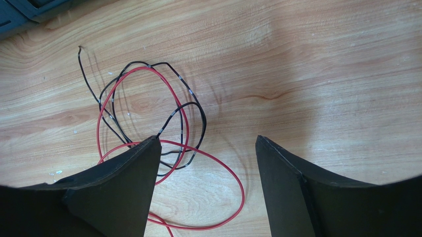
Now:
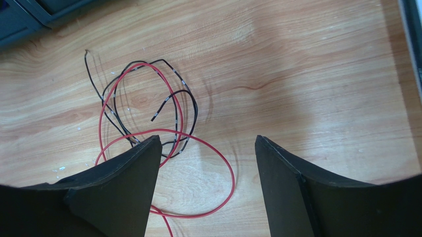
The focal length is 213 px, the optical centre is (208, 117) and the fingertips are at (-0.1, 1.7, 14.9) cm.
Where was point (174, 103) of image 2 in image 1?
[179, 110]
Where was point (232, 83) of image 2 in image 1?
[244, 91]
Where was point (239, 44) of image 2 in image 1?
[253, 48]
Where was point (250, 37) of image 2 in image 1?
[267, 39]
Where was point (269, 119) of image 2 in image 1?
[284, 132]
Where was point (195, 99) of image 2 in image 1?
[202, 108]
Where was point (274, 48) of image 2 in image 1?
[294, 54]
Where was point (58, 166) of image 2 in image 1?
[54, 169]
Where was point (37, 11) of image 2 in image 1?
[21, 4]
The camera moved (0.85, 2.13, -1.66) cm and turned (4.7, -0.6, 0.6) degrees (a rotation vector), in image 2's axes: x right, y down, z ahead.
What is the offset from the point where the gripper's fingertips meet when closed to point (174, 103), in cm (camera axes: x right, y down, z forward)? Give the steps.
Match in image 1: (179, 110)
Lens distortion: small
Without the rotation = (179, 110) rotated by (-4.7, 0.6, -0.6) degrees = (181, 128)
Disparity in y = 128 - 103 = 25 px
Pixels from centre = 128 - 117 = 11 px
Depth = (focal length * move down - pixels from centre * move ahead) / disparity = (213 * 2.13 - 11 * (-1.66)) / 25 = (453.69 - (-18.26)) / 25 = 471.95 / 25 = 18.9 cm
Right of the camera = (x - centre x) * depth / focal length = (174 - 208) * 18.9 / 213 = -3.0 cm
Down from the camera = (y - centre y) * depth / focal length = (103 - 117) * 18.9 / 213 = -1.2 cm
From the fingertips = (right, down, depth) - fingertips = (-3.0, -1.2, 18.9) - (-0.1, 1.7, 14.9) = (-2.9, -2.9, 4.0) cm
Is that point where the fingertips would close? no
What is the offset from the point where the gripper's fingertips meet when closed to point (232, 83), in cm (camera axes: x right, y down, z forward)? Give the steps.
Match in image 1: (244, 91)
Lens distortion: small
Without the rotation = (244, 91) rotated by (-4.7, 0.6, -0.6) degrees = (246, 108)
Disparity in y = 108 - 83 = 25 px
Pixels from centre = 108 - 117 = -9 px
Depth = (focal length * move down - pixels from centre * move ahead) / disparity = (213 * 2.13 - (-9) * (-1.66)) / 25 = (453.69 - 14.94) / 25 = 438.75 / 25 = 17.6 cm
Right of the camera = (x - centre x) * depth / focal length = (232 - 208) * 17.6 / 213 = 2.0 cm
Down from the camera = (y - centre y) * depth / focal length = (83 - 117) * 17.6 / 213 = -2.8 cm
From the fingertips = (right, down, depth) - fingertips = (2.0, -2.8, 17.6) - (-0.1, 1.7, 14.9) = (2.1, -4.5, 2.7) cm
Is that point where the fingertips would close? no
